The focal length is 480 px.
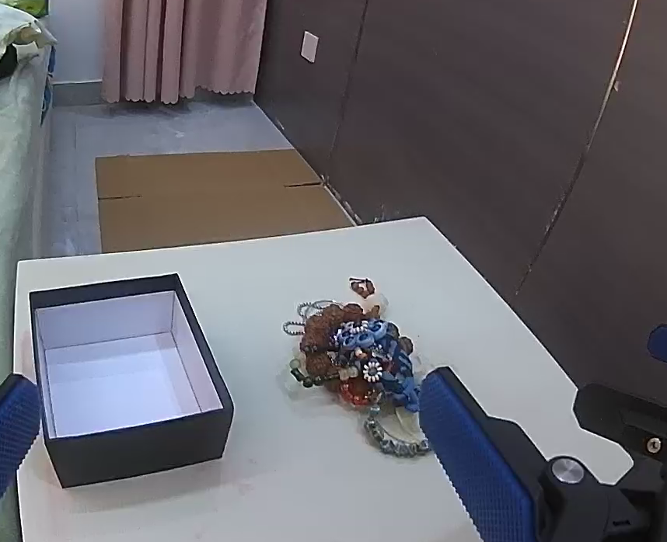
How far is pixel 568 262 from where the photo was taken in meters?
0.77

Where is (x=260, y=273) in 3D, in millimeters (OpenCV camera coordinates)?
(-66, 3, 430)

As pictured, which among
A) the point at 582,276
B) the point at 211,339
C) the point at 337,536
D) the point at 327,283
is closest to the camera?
the point at 337,536

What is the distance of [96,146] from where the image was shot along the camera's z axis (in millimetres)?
1389

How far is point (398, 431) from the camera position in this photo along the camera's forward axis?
0.33m

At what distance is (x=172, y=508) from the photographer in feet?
0.81

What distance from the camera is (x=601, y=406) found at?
0.15 metres

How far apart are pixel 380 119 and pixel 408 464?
1023 millimetres

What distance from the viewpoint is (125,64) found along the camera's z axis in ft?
4.87

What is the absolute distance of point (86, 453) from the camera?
0.716 feet

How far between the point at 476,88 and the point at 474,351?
26.23 inches

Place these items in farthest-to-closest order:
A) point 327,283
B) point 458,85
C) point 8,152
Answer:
point 458,85 > point 8,152 > point 327,283

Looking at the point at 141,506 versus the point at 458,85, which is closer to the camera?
the point at 141,506

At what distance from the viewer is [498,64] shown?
827 millimetres

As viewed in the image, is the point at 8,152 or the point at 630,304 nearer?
the point at 8,152

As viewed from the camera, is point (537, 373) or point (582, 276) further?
point (582, 276)

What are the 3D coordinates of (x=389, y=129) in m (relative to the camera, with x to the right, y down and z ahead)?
(0.151, -0.351, 1.166)

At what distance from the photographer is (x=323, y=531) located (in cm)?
26.1

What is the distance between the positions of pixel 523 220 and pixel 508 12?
393mm

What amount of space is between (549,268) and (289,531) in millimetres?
708

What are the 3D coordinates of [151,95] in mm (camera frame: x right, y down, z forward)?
(-657, -654, 1595)

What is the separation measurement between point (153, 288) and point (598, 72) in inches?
28.84

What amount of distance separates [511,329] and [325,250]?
0.664 feet
